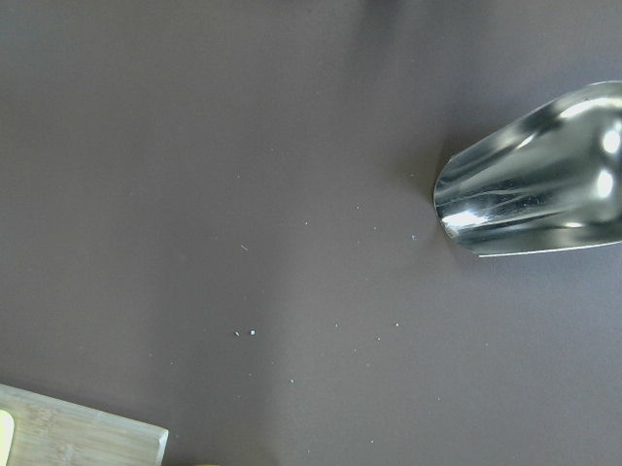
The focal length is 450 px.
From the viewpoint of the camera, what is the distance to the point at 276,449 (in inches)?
12.83

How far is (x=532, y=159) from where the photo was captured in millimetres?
293

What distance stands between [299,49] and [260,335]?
201 mm

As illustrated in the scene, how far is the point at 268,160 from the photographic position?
0.312 metres

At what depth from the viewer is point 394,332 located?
31.9cm

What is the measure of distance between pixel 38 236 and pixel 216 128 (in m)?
0.148

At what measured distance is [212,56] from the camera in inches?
12.13

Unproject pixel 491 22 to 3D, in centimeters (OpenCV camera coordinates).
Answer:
(12.1, -14.2, 30.4)

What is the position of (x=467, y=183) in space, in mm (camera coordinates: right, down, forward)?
(105, -33, 303)

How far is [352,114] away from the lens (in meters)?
0.309

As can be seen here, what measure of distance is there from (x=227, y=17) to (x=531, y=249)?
0.849ft

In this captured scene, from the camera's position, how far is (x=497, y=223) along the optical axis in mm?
303

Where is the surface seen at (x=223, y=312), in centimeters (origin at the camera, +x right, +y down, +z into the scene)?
(-6.3, 5.7, 31.9)

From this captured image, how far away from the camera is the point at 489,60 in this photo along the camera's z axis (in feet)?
1.002

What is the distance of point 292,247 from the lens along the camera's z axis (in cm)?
31.5

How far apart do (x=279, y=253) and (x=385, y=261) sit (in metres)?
0.075

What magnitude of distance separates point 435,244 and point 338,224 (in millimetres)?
69

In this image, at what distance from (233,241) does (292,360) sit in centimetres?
9.5
